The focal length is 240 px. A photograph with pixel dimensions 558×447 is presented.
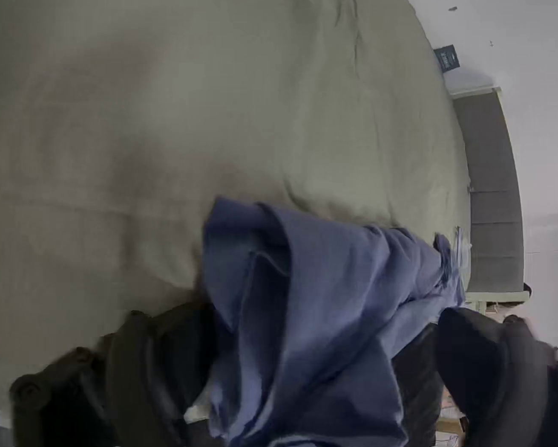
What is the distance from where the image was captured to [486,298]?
2.512 ft

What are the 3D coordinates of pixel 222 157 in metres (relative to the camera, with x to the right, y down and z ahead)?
(-0.025, -0.029, 0.103)

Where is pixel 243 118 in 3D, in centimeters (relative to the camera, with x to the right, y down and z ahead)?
(-1.9, -5.0, 11.0)

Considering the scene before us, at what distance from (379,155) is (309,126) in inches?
4.29

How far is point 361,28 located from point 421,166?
24.4 centimetres

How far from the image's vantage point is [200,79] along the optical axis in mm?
92

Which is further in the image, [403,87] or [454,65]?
[454,65]

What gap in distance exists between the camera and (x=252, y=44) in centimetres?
10.9

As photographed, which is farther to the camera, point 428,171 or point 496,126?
point 496,126

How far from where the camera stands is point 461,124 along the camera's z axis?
965 mm

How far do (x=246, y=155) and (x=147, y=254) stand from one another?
6.3cm

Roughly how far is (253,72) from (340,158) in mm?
89

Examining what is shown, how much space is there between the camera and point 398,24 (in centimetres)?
33.4

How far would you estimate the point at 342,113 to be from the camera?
171mm

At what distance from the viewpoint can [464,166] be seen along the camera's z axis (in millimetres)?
866

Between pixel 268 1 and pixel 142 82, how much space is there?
10.4 cm

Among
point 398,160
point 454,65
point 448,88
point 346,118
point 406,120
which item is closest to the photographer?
point 346,118

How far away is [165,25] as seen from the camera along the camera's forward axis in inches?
2.98

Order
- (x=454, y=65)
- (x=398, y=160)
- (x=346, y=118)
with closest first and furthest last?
1. (x=346, y=118)
2. (x=398, y=160)
3. (x=454, y=65)

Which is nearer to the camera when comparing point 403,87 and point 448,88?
point 403,87

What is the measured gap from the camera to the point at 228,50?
3.93 inches

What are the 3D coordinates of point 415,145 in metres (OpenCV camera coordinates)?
(0.211, -0.122, 0.324)

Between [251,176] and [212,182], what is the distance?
0.021 metres
